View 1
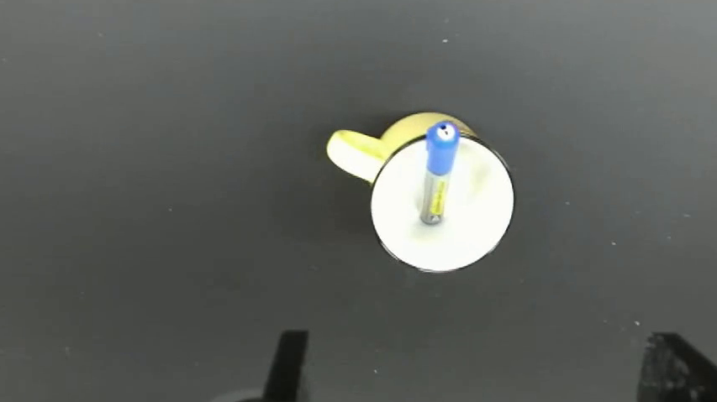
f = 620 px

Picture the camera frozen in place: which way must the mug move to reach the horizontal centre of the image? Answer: left
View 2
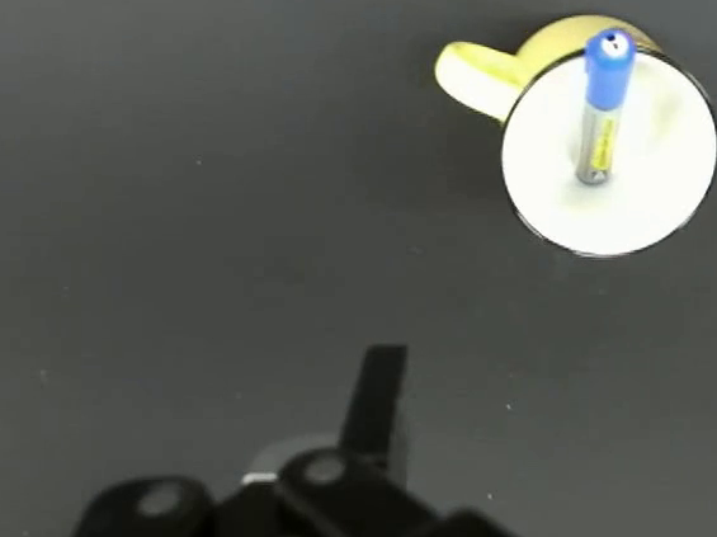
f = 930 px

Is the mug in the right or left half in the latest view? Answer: right
